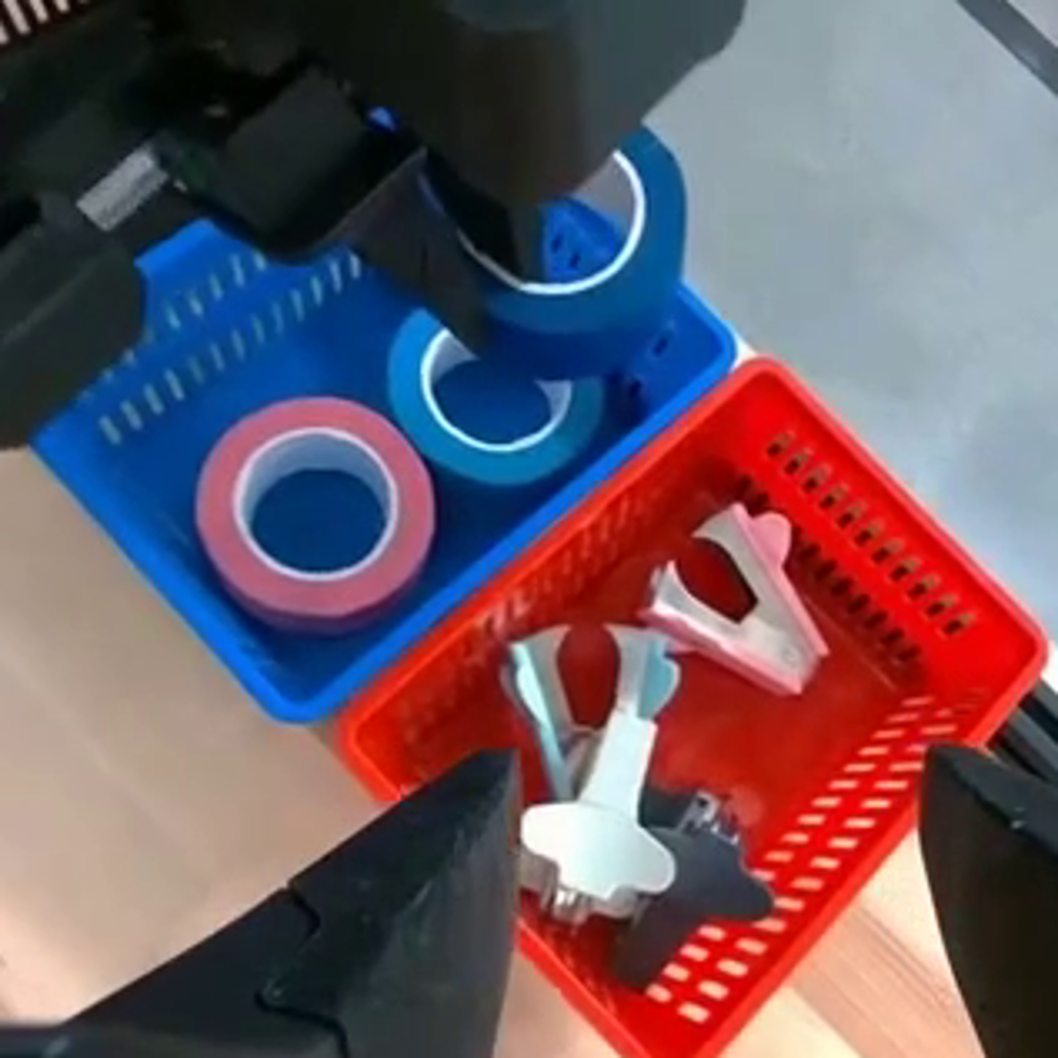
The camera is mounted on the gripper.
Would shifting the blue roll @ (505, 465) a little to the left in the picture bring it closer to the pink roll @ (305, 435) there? Yes
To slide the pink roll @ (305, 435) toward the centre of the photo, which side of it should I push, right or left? Left
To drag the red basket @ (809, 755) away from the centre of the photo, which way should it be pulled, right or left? Right
